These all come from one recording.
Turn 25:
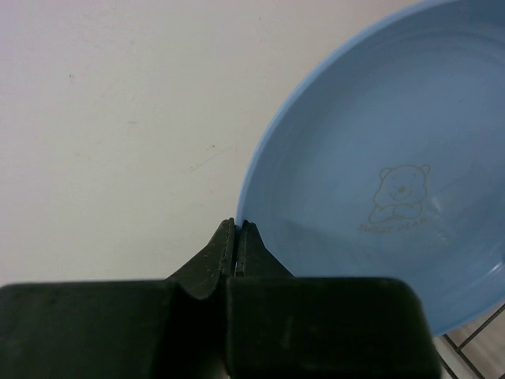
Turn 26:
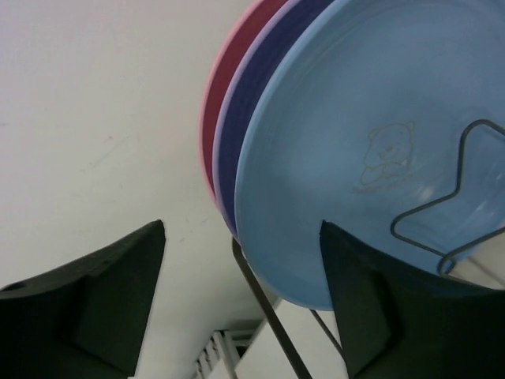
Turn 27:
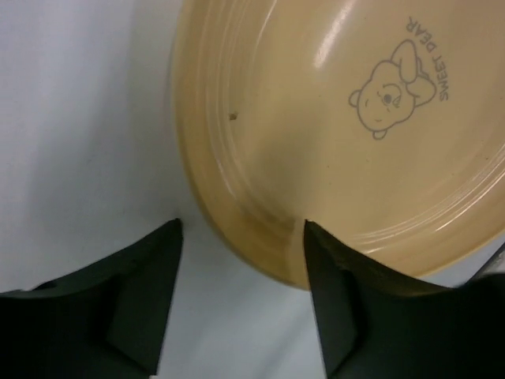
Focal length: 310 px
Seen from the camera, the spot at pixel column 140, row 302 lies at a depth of 0.10 metres.
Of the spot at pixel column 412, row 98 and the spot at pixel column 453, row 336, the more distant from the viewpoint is the spot at pixel column 412, row 98.
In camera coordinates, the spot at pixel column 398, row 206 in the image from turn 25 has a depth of 0.17 metres.
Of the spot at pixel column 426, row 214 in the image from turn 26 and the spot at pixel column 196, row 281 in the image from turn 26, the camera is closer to the spot at pixel column 426, row 214 in the image from turn 26.
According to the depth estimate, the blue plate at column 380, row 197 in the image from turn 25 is 0.17 metres from the camera.
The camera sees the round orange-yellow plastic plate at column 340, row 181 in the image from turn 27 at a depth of 0.15 metres.
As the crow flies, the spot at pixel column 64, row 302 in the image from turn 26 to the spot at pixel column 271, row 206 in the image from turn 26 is 0.10 metres.
